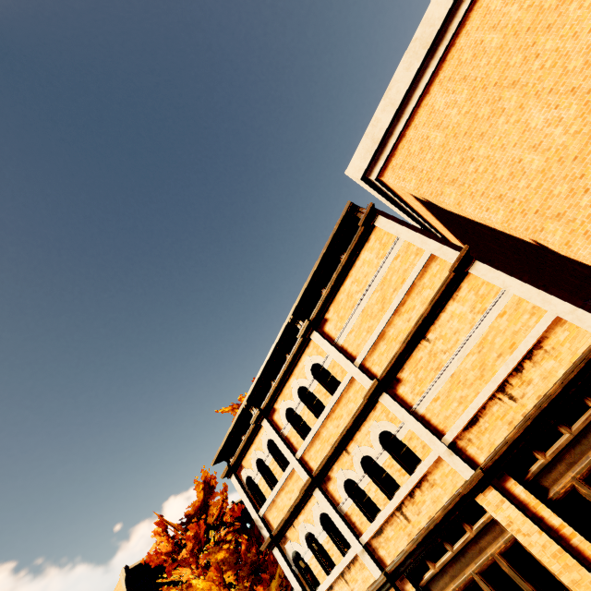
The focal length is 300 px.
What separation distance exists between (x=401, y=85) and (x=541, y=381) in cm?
811

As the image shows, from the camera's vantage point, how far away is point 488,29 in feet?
23.3

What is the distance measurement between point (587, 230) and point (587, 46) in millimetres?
3750

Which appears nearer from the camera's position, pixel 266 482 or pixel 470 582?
pixel 470 582

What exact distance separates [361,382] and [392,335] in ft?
5.32

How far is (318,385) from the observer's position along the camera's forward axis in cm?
949

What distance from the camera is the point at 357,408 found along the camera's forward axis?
834cm

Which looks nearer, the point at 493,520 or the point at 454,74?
the point at 493,520

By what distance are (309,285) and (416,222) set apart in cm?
634

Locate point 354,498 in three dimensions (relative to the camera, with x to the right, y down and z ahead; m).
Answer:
(1.71, 5.89, 8.59)

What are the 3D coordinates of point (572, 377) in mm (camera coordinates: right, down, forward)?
(5272, 1558, 5633)

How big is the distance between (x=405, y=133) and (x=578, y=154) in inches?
152

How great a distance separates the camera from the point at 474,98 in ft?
23.6

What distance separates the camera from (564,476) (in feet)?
19.3

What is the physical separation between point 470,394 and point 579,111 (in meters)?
6.31

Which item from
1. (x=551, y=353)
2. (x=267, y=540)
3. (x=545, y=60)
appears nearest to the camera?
(x=551, y=353)

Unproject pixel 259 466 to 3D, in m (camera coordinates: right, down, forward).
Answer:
(-1.36, 6.41, 11.05)

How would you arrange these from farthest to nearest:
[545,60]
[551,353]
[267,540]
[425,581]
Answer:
[267,540]
[425,581]
[545,60]
[551,353]

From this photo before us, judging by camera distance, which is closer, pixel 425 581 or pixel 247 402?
pixel 425 581

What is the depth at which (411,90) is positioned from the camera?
319 inches

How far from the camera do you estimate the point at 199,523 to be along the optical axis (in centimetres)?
1090

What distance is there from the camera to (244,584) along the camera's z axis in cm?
1090

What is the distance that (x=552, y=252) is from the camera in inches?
269
